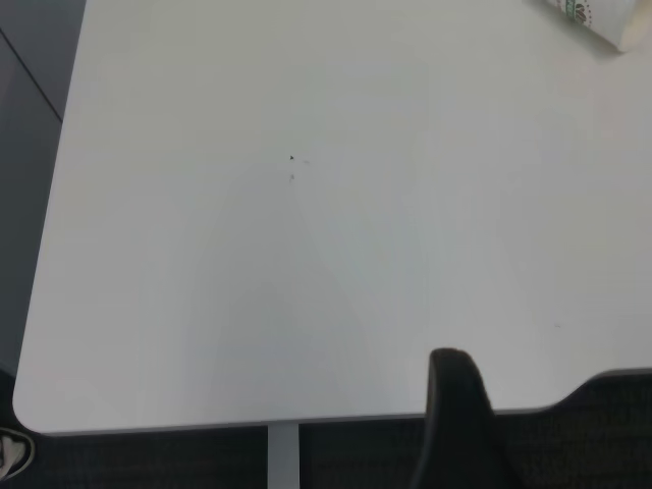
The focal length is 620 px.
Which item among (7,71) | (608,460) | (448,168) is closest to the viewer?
(448,168)

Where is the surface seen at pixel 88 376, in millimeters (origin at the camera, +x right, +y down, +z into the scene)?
(-197, 100, 506)

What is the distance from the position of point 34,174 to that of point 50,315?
63.8 cm

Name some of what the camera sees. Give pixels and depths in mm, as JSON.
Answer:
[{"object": "cup", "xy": [600, 17], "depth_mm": 602}]

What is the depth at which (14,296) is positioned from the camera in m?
1.034

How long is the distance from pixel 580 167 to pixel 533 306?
146 mm

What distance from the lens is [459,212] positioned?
556 millimetres

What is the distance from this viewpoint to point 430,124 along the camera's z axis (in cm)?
59.9

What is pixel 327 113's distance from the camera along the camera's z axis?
0.611 metres

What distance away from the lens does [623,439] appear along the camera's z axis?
126.7cm

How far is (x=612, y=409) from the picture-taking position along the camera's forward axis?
1.293 m

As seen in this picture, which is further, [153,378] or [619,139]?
[619,139]

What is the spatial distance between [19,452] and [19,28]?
87.2cm

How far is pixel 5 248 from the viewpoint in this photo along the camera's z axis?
1006mm

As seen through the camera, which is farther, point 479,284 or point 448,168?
point 448,168

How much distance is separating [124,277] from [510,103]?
1.292ft

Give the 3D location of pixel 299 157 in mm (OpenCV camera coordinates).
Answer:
(-32, -90, 590)

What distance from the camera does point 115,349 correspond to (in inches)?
20.26
